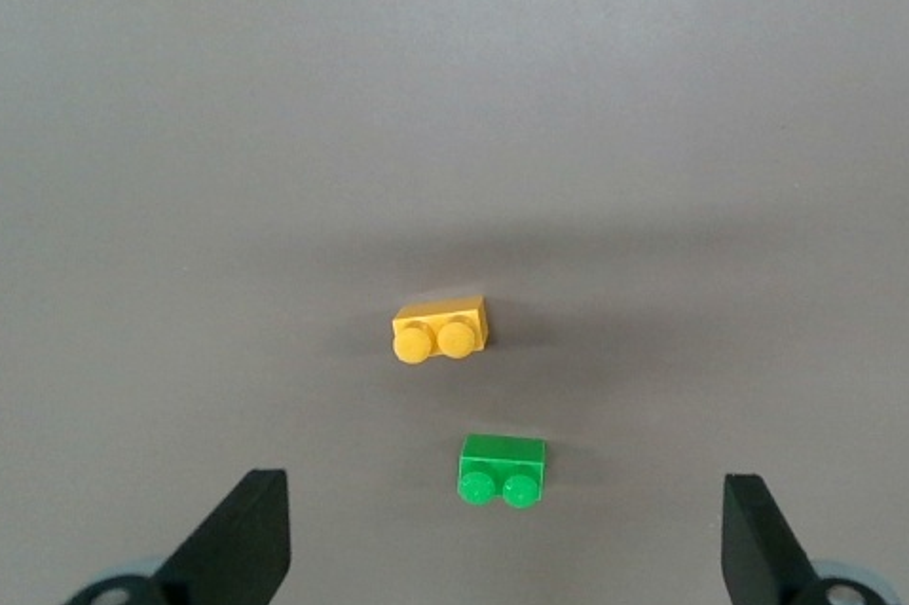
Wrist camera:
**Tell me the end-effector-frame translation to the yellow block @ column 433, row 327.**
left 7.8 cm, down 5.2 cm, forward 35.8 cm

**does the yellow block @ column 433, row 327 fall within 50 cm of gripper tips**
yes

